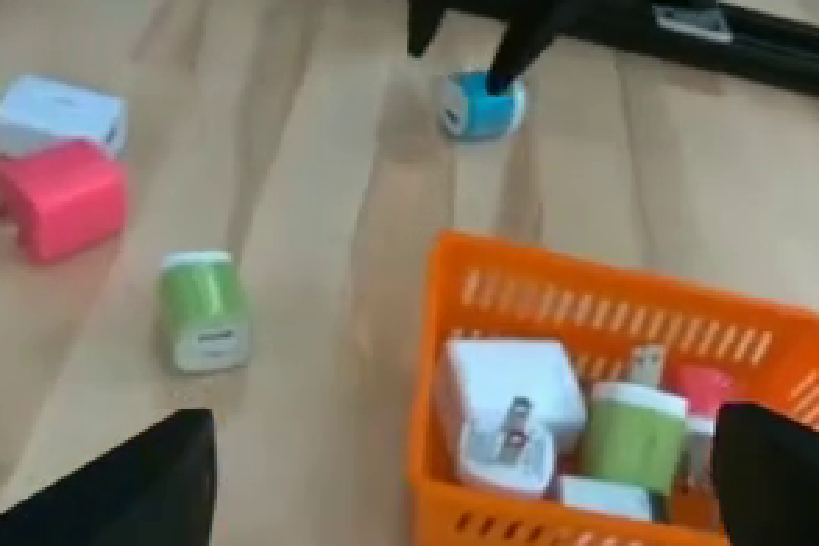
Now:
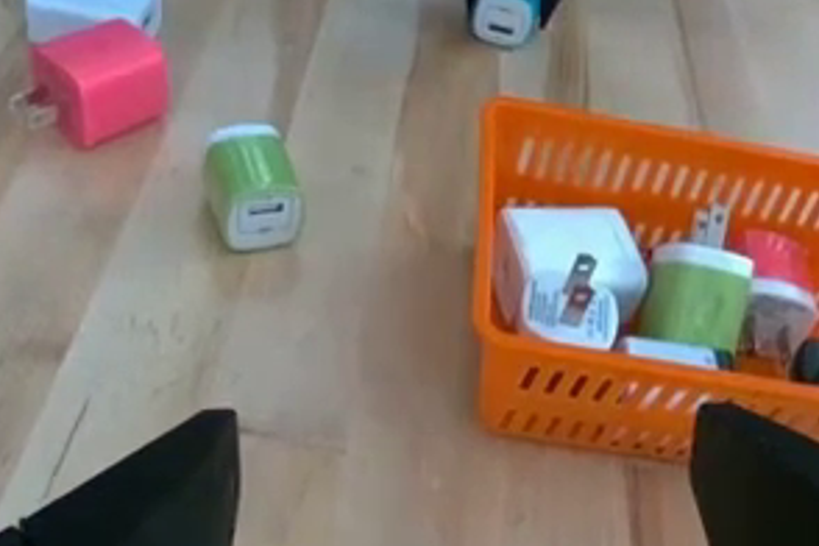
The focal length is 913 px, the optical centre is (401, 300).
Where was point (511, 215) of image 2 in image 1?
[455, 348]
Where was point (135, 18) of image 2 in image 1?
[98, 135]
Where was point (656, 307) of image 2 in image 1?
[593, 444]
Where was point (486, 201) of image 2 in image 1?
[430, 334]
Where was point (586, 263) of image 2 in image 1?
[523, 405]
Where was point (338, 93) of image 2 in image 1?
[295, 211]
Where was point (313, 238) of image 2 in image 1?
[262, 360]
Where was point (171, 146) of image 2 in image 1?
[127, 262]
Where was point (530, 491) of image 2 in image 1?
out of view
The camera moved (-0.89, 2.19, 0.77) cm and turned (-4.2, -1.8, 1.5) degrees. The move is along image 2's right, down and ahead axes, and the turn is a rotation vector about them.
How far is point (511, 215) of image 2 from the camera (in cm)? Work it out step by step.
Match in image 1: (455, 348)
Lens distortion: small
With the camera's turn undone = (455, 348) rotated by (4.2, 1.8, -1.5) degrees = (484, 279)
Shift in y = 279 − 215 = 64 px
Pixels from centre = 279 − 300 = -21 px
Depth = (focal length × move down − pixels from centre × move ahead) / shift = (913 × 2.19 − (-21) × 0.77) / 64 = (1999.47 − (-16.17)) / 64 = 2015.64 / 64 = 31.5 cm
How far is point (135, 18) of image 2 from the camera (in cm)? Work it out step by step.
Match in image 1: (98, 135)
Lens distortion: small
With the camera's turn undone = (98, 135) rotated by (4.2, 1.8, -1.5) degrees = (120, 75)
Shift in y = 75 − 18 = 57 px
Pixels from centre = 75 − 300 = -225 px
Depth = (focal length × move down − pixels from centre × move ahead) / shift = (913 × 2.19 − (-225) × 0.77) / 57 = (1999.47 − (-173.25)) / 57 = 2172.72 / 57 = 38.1 cm
